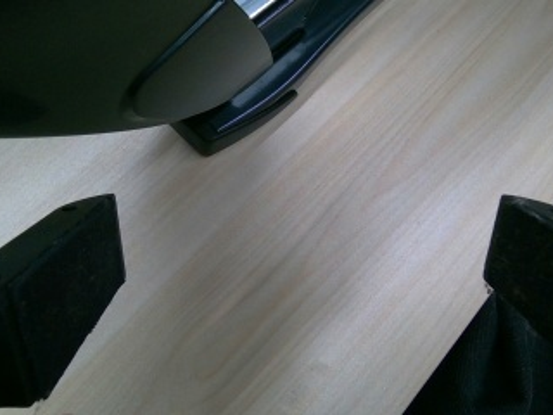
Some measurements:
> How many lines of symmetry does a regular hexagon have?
A regular hexagon has six lines of symmetry.
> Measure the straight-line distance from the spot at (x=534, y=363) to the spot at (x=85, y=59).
I'd say 0.209 m.
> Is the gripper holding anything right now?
No, there is nothing between its jaws.
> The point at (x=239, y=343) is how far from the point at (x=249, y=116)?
Around 0.094 m, point to point.
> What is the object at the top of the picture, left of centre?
A stapler
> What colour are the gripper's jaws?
Black
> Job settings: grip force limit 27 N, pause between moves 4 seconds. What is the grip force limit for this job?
27 N
